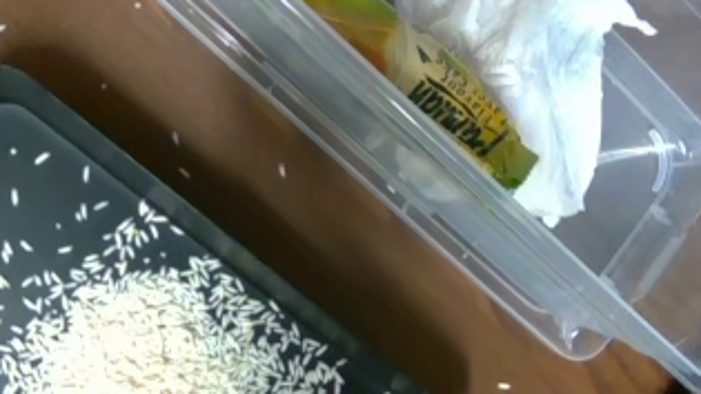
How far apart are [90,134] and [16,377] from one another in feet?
0.352

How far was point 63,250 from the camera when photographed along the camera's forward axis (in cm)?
29.7

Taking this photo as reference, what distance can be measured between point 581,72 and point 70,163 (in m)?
0.232

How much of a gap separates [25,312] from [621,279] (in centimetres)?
28.7

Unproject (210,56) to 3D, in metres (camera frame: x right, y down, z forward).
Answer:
(-0.064, -0.063, 0.322)

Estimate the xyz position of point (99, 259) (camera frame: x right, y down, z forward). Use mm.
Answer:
(-109, 27, 302)

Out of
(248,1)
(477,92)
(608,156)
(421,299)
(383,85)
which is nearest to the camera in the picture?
(383,85)

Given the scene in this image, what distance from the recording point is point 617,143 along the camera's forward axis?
378 mm

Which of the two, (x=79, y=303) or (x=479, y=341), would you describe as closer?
(x=79, y=303)

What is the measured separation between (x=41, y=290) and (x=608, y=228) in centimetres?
27.4

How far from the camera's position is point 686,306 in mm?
341

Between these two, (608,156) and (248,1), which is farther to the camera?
(608,156)

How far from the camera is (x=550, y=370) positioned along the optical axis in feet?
1.218

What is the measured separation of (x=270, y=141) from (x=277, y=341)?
9.1 centimetres

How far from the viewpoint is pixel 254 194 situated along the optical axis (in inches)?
12.87

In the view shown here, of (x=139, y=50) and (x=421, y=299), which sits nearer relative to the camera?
(x=139, y=50)

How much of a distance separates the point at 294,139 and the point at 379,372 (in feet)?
0.379

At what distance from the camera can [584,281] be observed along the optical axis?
0.266 metres

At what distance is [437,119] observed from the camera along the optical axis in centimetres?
30.3

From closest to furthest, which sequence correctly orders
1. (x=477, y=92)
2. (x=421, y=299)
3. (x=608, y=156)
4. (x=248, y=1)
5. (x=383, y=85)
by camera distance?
(x=383, y=85) < (x=248, y=1) < (x=477, y=92) < (x=421, y=299) < (x=608, y=156)

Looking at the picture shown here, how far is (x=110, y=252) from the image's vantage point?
303 mm

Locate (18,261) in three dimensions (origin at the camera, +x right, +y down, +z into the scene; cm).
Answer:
(-14.0, 2.7, 29.2)

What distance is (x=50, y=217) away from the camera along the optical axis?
29.6 centimetres
